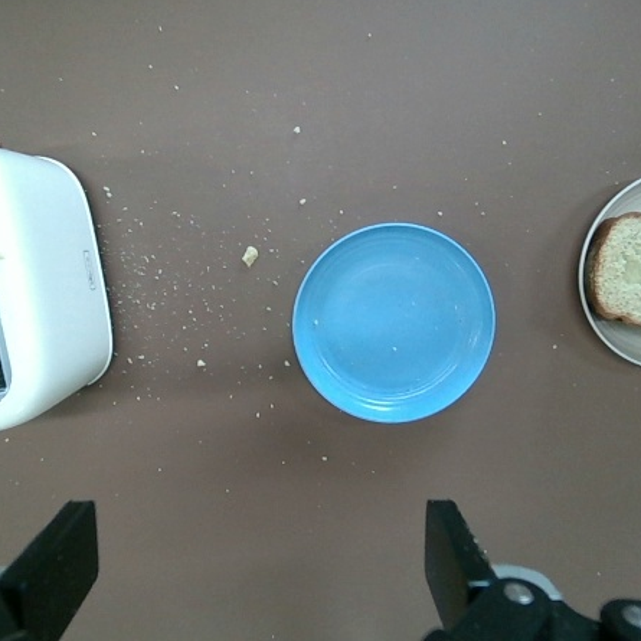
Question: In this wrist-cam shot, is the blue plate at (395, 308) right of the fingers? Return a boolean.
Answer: true

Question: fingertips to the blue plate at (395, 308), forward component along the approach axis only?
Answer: Around 40.2 cm to go.

